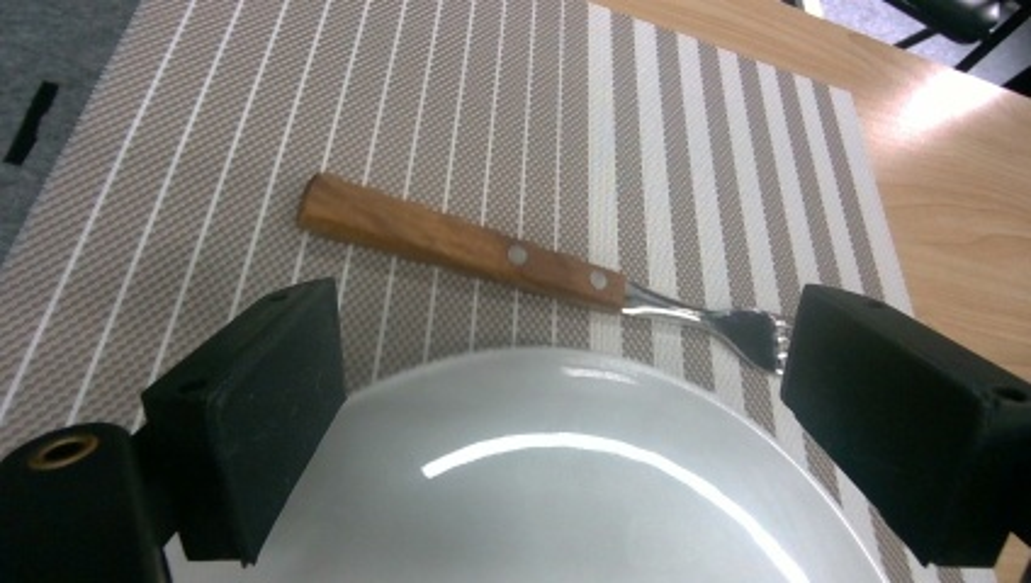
Determine the length of the handle. I need it in centimetres. Round it.
=> About 10cm.
From the camera's point of view, which is nearer: the striped placemat or the handle?
=> It looks like the handle is nearer.
